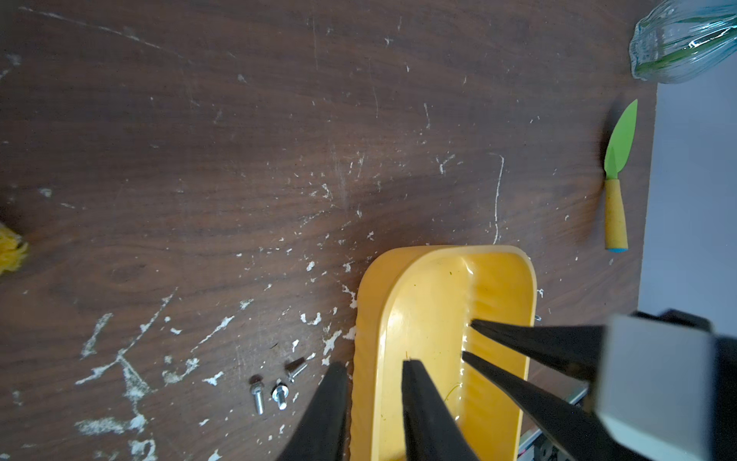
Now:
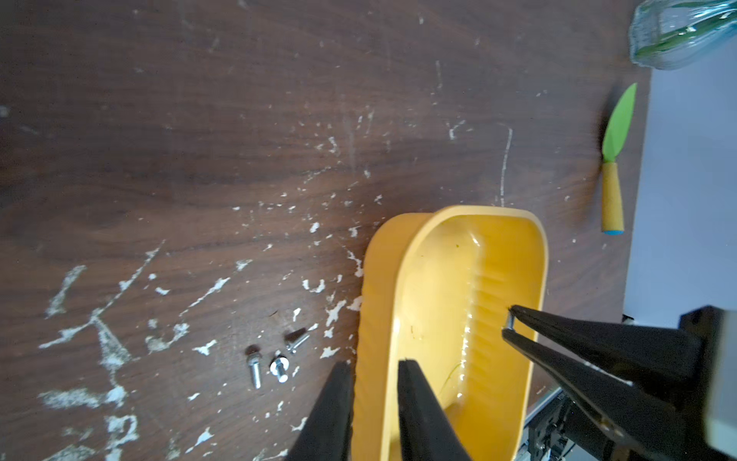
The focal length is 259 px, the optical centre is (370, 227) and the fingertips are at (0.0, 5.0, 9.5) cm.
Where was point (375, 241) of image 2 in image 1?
[367, 276]
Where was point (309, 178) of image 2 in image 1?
[305, 222]
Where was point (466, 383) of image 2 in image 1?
[464, 405]
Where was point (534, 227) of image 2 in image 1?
[521, 260]
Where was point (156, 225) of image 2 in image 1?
[170, 275]
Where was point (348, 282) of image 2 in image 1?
[343, 314]
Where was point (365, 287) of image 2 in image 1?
[358, 318]
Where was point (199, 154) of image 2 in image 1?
[206, 211]
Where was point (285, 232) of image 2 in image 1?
[283, 272]
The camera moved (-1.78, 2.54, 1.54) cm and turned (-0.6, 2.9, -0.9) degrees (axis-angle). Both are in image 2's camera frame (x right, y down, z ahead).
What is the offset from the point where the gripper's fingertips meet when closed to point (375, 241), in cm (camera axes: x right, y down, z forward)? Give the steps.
In image 1: (367, 276)
Lens distortion: small
Corrected for the turn = (367, 276) rotated by (0.6, -2.9, 0.9) degrees = (353, 273)
Parallax in y = 273 - 241 = 32 px
Pixels from centre = 273 - 227 = 46 px
Depth = (focal length · move down - pixels from centre · move ahead) / parallax = (259 · 2.54 - 46 · 1.54) / 32 = (657.86 - 70.84) / 32 = 587.02 / 32 = 18.3 cm
Right of the camera = (x - centre x) · depth / focal length = (375 - 370) · 18.3 / 259 = 0.4 cm
Down from the camera = (y - centre y) · depth / focal length = (241 - 227) · 18.3 / 259 = 1.0 cm
From the fingertips = (right, down, depth) - fingertips = (0.4, 1.0, 18.3) - (0.0, 5.0, 9.5) = (0.4, -4.0, 8.8) cm
Between the fingers? no
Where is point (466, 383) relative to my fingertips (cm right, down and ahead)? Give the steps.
In image 1: (464, 405)
Lens distortion: small
Corrected for the turn = (464, 405) rotated by (0.6, -2.9, 0.9) degrees = (446, 399)
Parallax in x = 446 - 466 = -20 px
Pixels from centre = 446 - 370 = 76 px
Depth = (focal length · move right - pixels from centre · move ahead) / parallax = (259 · (-1.78) - 76 · 1.54) / (-20) = (-461.02 - 117.04) / (-20) = -578.06 / (-20) = 28.9 cm
Right of the camera ≈ 10.7 cm
Down from the camera ≈ 16.4 cm
From the fingertips = (right, down, depth) - fingertips = (10.7, 16.4, 28.9) - (0.0, 5.0, 9.5) = (10.7, 11.4, 19.4) cm
Between the fingers? no
